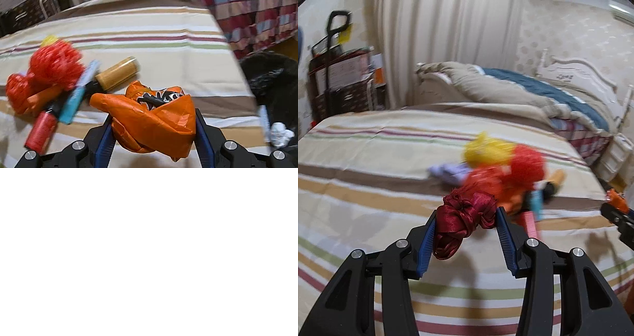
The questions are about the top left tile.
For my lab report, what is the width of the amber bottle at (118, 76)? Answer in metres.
0.023 m

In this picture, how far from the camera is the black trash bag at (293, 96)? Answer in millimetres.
306 mm

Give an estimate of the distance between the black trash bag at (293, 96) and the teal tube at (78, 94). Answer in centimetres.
44.1 cm

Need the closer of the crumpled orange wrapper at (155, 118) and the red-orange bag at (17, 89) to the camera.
the crumpled orange wrapper

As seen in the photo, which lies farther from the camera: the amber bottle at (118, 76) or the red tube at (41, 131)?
the amber bottle

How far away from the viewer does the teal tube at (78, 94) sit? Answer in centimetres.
19.3 cm

